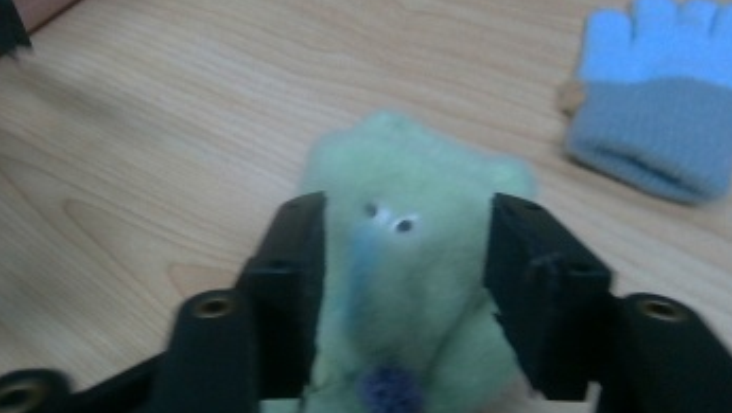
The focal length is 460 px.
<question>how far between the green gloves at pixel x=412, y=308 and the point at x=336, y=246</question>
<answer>~1.0 in</answer>
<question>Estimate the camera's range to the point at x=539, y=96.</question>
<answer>~8.3 in</answer>
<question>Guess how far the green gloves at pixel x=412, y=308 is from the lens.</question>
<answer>~3.9 in</answer>
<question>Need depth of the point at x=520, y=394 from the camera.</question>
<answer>~5.7 in</answer>
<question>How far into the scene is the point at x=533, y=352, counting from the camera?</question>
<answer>~2.9 in</answer>
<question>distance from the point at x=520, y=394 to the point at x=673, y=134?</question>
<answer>~4.5 in</answer>
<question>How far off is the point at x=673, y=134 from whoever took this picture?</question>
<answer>~6.9 in</answer>
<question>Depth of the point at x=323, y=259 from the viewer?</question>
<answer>~3.6 in</answer>
